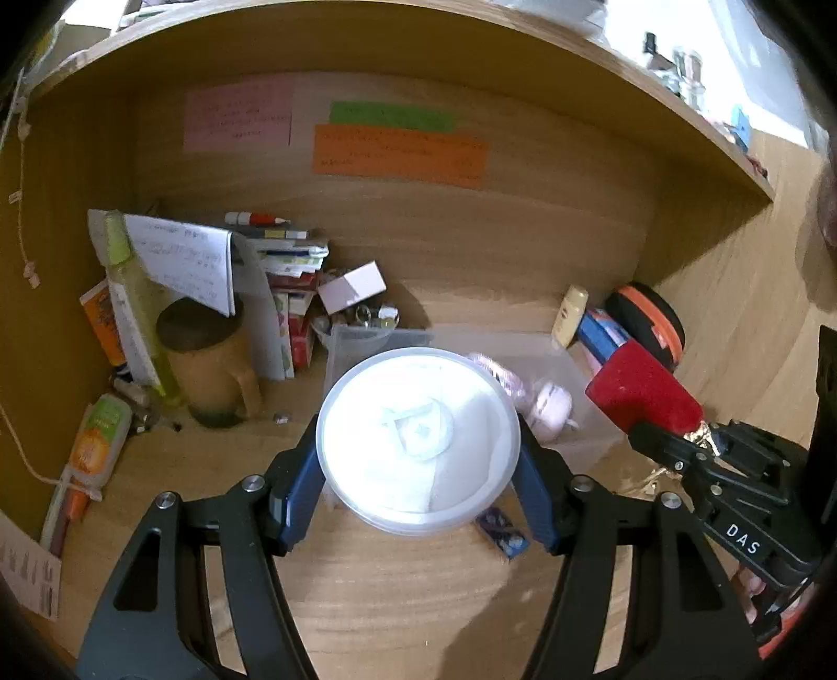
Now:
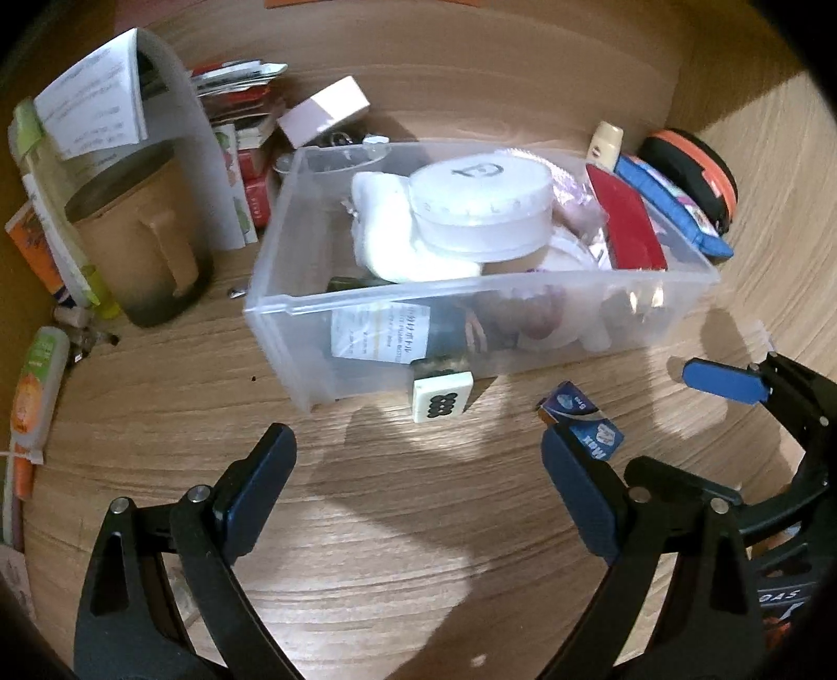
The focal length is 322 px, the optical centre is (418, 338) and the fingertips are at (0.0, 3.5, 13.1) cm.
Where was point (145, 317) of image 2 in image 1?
[208, 421]
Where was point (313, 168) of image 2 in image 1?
[343, 340]
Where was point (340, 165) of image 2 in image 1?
[361, 337]
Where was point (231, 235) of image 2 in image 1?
[275, 370]
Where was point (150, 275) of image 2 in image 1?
[222, 399]
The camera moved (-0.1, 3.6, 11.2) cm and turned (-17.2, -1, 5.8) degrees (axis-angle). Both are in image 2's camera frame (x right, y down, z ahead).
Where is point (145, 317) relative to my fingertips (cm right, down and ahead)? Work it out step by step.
Match in image 1: (208, 421)
Lens distortion: too large to triangulate
Depth: about 16.6 cm
Right of the camera: about -19.4 cm
Down from the camera: about -1.5 cm
From the fingertips = (right, down, depth) - fingertips = (-19.4, -1.5, 16.6) - (0.0, 3.5, 13.1) = (-19.4, -5.0, 3.5) cm
Would the fingertips close on that exact spot? no
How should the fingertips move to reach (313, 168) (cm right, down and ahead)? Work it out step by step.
Match in image 1: (343, 340)
Lens distortion: too large to triangulate
Depth: about 19.9 cm
Right of the camera: about -7.5 cm
Down from the camera: about -12.2 cm
From the fingertips = (right, down, depth) - fingertips = (-7.5, -12.2, 19.9) - (0.0, 3.5, 13.1) = (-7.5, -15.7, 6.8) cm
Would the fingertips close on that exact spot? no
